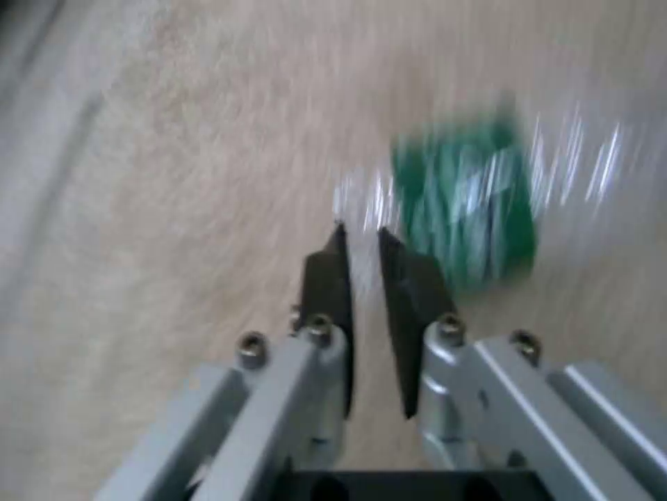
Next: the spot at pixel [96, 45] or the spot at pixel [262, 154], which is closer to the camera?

the spot at pixel [262, 154]

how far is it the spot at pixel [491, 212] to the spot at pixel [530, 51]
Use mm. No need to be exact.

127 mm

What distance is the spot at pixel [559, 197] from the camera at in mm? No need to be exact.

180 mm

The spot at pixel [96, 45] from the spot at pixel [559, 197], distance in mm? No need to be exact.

695 mm

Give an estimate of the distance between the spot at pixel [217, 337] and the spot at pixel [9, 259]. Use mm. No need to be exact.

404 mm

